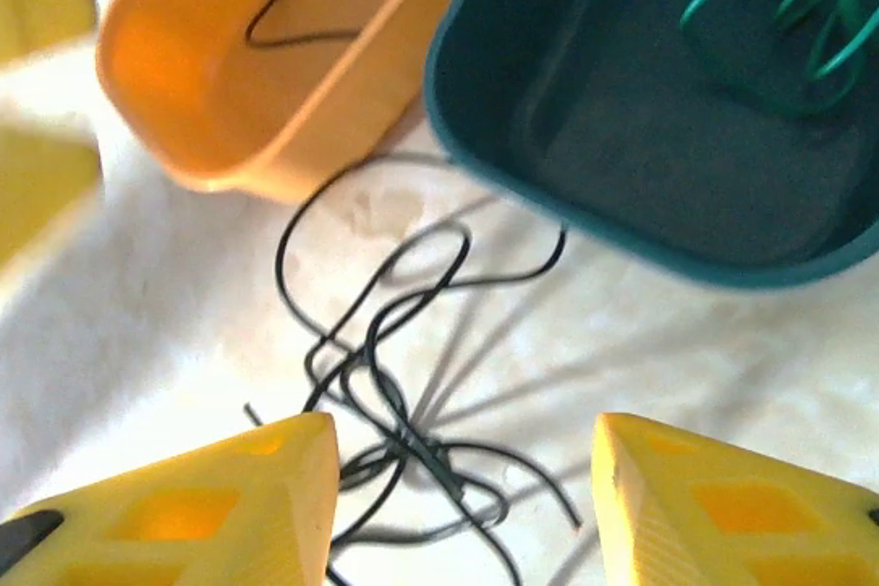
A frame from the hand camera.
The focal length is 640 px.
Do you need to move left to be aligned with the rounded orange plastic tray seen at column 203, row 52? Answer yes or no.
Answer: Yes.
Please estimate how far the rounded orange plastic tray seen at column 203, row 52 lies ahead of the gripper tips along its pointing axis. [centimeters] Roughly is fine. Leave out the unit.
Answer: 29
